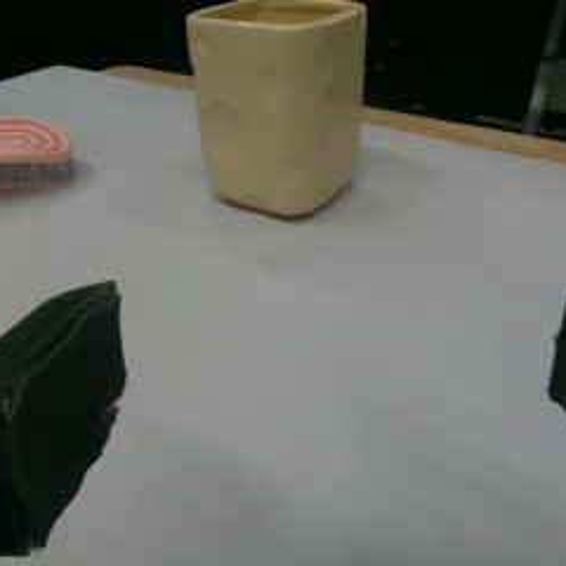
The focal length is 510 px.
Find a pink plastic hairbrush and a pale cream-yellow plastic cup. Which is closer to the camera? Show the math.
Pink plastic hairbrush: pixel (3, 154), depth ≈ 33.7 cm
Pale cream-yellow plastic cup: pixel (277, 50), depth ≈ 25.3 cm
Compare the depths: 25.3 < 33.7
Answer: pale cream-yellow plastic cup
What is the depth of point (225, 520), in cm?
16.8
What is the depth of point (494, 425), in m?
0.19
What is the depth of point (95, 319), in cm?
8.2
